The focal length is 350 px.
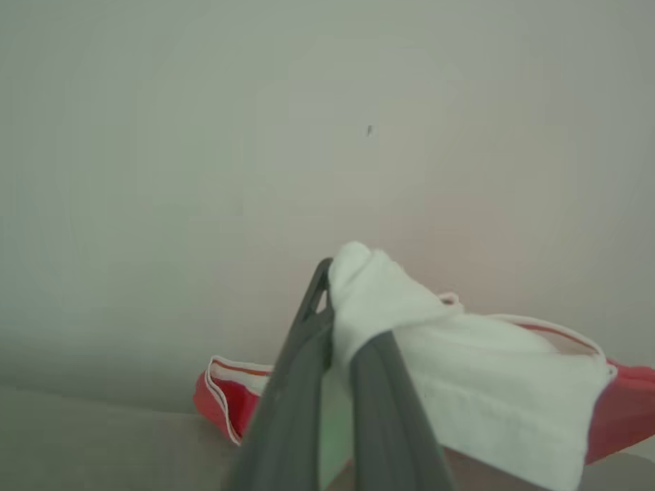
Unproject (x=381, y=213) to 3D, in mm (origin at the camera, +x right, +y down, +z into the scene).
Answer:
(57, -33, 355)

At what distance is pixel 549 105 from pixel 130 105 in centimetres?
38.1

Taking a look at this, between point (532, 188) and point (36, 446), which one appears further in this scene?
point (532, 188)

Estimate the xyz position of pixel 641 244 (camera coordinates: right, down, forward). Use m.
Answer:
(0.419, -0.002, 0.434)

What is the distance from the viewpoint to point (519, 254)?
407 millimetres

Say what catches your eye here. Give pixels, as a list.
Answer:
- garment (483, 373)

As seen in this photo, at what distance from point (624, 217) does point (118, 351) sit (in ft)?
2.034

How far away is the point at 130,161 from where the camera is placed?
0.967 feet

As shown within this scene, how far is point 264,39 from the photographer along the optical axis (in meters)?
0.274

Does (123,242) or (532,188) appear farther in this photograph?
(532,188)

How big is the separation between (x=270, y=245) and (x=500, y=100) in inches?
10.31

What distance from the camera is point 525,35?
30.1 cm

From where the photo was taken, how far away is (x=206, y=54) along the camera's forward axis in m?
0.272

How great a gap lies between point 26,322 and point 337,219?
333 millimetres

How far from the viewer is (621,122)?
35.2 cm

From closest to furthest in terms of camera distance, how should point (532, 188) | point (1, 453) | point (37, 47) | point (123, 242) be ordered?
1. point (1, 453)
2. point (37, 47)
3. point (123, 242)
4. point (532, 188)

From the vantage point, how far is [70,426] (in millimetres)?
251

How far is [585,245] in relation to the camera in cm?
41.7
